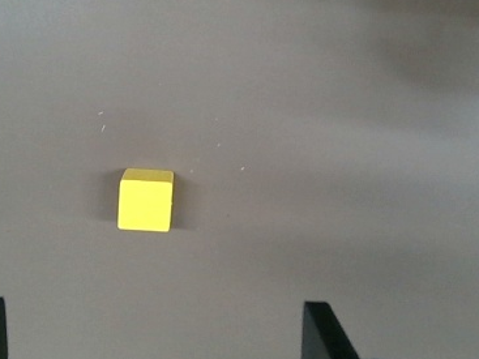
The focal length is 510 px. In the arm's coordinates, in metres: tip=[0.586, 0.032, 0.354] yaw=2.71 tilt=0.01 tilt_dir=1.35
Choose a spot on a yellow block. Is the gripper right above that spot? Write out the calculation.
Yellow block: pixel (144, 187)
Where the gripper would land: (177, 143)
Gap right in the picture ≈ -0.032 m
Gap up in the picture ≈ -0.033 m
Picture right, in the arm's axes = (cos(yaw), sin(yaw)) = (cos(2.71), sin(2.71)) = (-0.908, 0.418)
Picture up, in the arm's axes = (-sin(yaw), cos(yaw)) = (-0.418, -0.908)
Move = gap right × picture right + gap up × picture up = -0.032 × (-0.908, 0.418) + (-0.033) × (-0.418, -0.908) = (0.043, 0.017) m
Goal = tip + move = (0.586, 0.032) + (0.043, 0.017) = (0.629, 0.049) m
Length of the move = √(0.043² + 0.017²) = 0.046 m
Lined up (within 0.02 m)? 0.046 ≥ 0.02, so no
